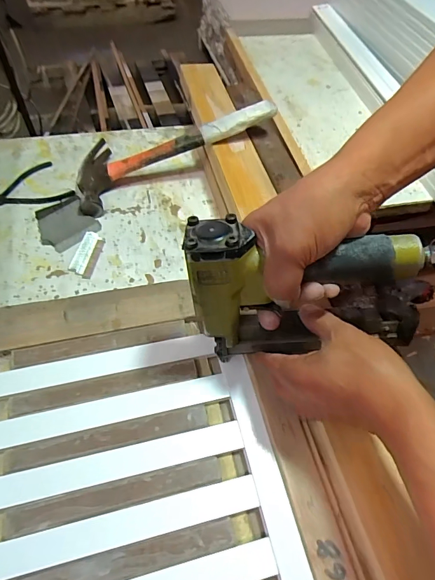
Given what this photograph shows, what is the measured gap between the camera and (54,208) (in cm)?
52.6

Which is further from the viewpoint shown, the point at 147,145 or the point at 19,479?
the point at 147,145

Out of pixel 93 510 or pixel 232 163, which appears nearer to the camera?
pixel 93 510

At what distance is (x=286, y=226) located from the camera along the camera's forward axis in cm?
25.8

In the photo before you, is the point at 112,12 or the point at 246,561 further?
the point at 112,12

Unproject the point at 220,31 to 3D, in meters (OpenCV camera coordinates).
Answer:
(0.015, -1.380, 2.029)

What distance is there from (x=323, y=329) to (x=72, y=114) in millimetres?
1742

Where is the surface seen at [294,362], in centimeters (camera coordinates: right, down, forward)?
(5.8, 5.5, 28.6)

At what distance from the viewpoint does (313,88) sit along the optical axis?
768 millimetres

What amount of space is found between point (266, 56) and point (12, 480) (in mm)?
886

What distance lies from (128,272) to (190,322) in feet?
0.39

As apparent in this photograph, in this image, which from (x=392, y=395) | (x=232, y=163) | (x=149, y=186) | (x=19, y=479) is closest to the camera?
(x=392, y=395)

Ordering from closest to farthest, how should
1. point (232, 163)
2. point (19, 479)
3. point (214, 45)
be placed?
1. point (19, 479)
2. point (232, 163)
3. point (214, 45)

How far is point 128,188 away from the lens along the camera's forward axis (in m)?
0.56

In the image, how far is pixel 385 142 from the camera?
0.25 meters

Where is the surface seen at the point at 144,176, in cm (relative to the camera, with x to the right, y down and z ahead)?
(-11.2, -17.3, 57.8)

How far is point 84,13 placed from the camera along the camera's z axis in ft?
7.44

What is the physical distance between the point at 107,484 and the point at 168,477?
0.05 meters

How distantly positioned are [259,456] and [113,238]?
327 millimetres

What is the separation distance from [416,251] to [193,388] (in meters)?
0.23

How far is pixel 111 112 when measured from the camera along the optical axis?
179.5cm

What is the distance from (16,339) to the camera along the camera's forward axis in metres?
0.38

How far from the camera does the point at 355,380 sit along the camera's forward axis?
25.7 centimetres
